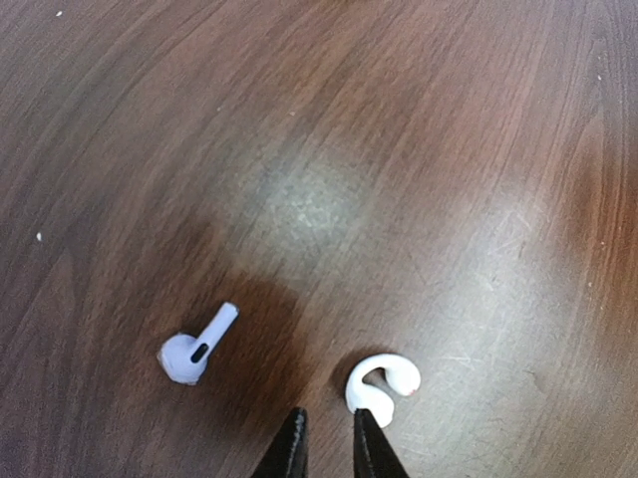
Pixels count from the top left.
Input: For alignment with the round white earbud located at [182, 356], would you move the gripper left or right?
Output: left
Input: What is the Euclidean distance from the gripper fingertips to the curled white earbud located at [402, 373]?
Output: 3.5 centimeters
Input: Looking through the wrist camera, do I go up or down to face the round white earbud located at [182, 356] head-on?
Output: up
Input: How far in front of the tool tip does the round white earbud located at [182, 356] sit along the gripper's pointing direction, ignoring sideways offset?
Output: 1.3 centimeters
